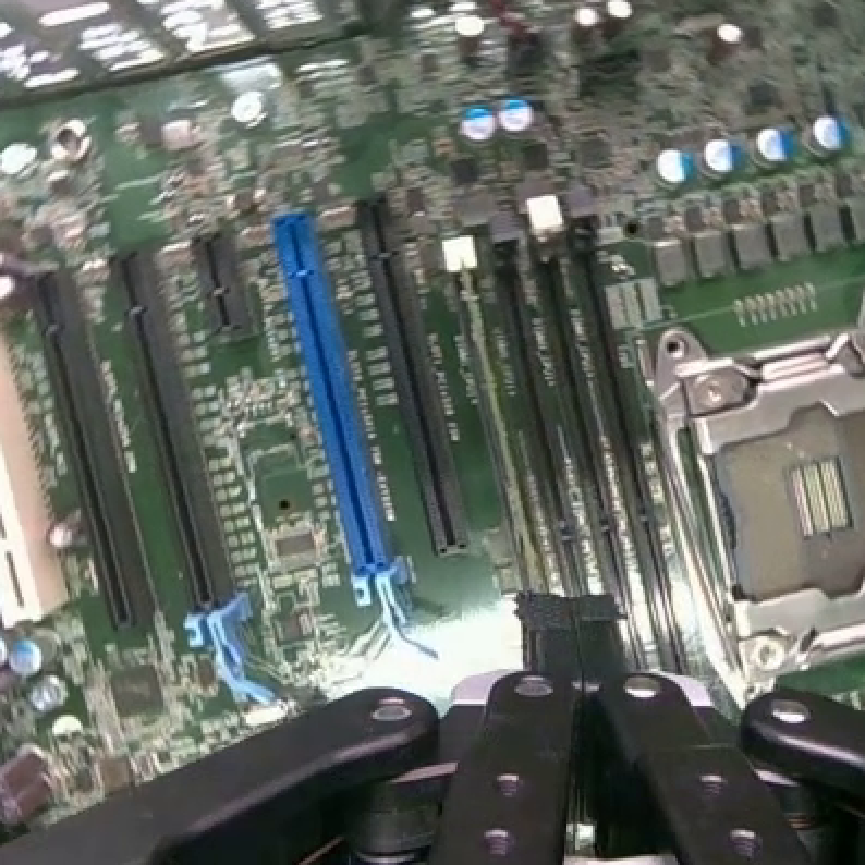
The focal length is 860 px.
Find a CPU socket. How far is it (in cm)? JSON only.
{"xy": [829, 541], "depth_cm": 22.4}
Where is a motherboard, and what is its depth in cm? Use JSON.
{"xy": [674, 290], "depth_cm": 22.3}
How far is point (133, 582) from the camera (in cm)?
21.5
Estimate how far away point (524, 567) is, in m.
0.221
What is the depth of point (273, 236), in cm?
21.0
